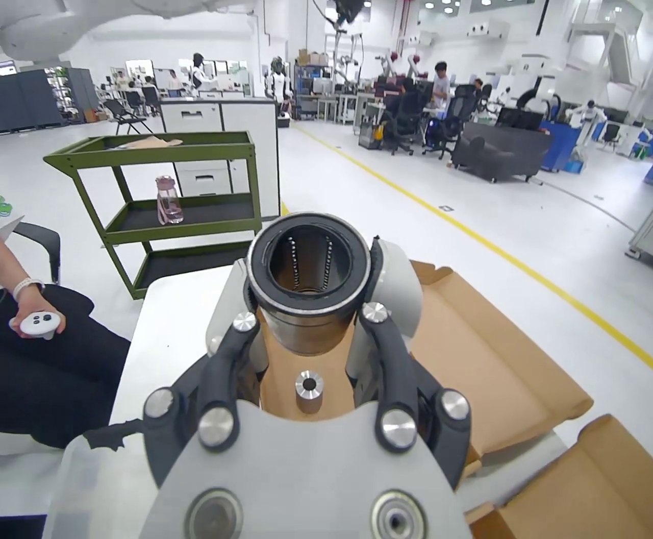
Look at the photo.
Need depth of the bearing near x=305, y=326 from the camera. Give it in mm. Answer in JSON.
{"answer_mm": 99}
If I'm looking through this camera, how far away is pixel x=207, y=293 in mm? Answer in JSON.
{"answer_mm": 523}
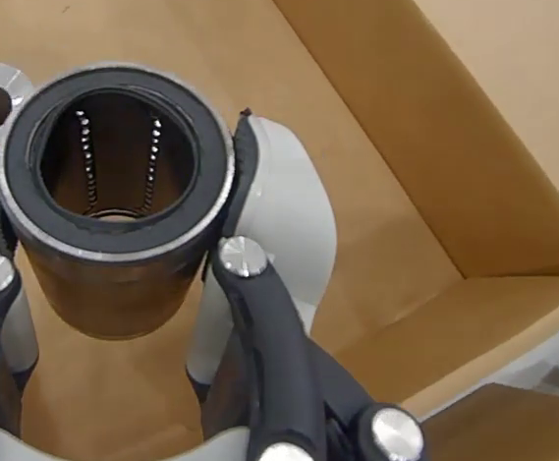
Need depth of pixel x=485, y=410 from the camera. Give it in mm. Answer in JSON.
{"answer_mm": 203}
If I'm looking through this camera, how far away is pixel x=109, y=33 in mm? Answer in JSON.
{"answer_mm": 206}
